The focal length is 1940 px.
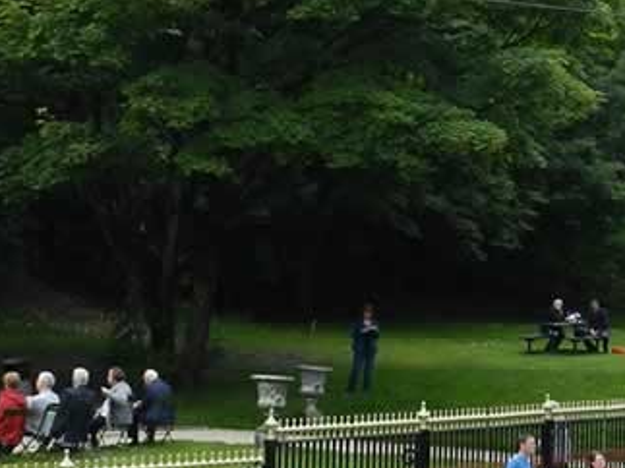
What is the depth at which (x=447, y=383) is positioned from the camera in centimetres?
3974

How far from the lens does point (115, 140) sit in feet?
115

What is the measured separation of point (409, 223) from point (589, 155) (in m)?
10.8

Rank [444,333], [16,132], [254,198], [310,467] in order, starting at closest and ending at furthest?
[310,467] → [16,132] → [254,198] → [444,333]

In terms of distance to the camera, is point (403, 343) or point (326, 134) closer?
point (326, 134)

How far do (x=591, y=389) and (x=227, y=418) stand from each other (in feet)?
26.0

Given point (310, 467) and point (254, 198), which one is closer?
point (310, 467)

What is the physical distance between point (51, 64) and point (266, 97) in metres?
4.03

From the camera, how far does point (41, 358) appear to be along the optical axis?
45.2 meters

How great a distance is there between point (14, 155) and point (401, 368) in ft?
35.4

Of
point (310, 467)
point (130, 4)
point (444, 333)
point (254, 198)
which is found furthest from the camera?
point (444, 333)

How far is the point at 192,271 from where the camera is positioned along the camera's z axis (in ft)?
142

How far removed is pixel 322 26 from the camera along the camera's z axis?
35.9 metres

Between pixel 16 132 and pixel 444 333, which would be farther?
pixel 444 333

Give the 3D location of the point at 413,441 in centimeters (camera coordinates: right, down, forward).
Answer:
(117, 243, 2257)

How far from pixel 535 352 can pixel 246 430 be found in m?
16.0

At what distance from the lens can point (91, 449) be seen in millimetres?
28472

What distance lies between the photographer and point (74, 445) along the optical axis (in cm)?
2752

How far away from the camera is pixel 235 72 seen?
120ft

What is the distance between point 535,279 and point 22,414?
3974cm

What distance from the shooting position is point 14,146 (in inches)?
1497

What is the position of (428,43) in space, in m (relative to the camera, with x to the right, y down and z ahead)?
(2.17, -3.55, 36.32)

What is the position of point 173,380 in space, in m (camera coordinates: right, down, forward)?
(-2.76, 2.90, 38.66)
